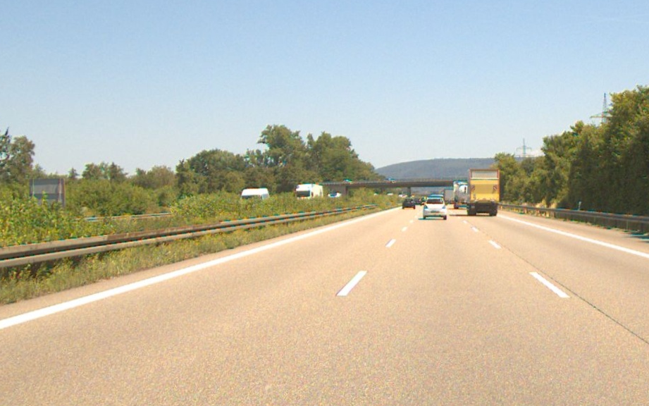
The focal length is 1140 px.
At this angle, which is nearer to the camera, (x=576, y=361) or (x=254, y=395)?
(x=254, y=395)

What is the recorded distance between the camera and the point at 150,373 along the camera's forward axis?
10199 mm

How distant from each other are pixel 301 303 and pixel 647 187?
52.1 metres

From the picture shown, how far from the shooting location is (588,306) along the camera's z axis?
1593 cm

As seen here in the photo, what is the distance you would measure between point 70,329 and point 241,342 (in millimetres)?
2544

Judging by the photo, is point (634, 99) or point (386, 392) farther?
point (634, 99)

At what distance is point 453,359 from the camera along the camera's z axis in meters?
10.7

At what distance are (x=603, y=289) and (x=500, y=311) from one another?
14.4 feet

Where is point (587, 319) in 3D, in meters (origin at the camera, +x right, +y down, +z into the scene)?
(3.32, 1.42, 14.19)

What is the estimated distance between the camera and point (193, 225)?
33.4 meters

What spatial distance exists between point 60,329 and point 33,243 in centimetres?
588

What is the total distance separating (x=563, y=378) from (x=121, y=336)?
527cm

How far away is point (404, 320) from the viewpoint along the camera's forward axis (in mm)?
14233

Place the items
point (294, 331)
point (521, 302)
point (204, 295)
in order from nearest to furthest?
point (294, 331), point (521, 302), point (204, 295)

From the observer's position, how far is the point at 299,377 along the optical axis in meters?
9.87

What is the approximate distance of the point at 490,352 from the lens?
11188 millimetres

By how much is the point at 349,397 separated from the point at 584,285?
1193 centimetres

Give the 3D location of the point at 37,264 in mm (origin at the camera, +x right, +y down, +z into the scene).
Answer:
(-4773, 990, 19875)

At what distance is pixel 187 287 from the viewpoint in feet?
63.7

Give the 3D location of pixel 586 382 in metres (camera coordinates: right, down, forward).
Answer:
(2.20, 1.44, 9.44)

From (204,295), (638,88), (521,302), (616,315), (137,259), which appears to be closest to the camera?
(616,315)

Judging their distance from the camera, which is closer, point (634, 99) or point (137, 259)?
point (137, 259)

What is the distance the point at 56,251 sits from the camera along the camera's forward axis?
20278mm
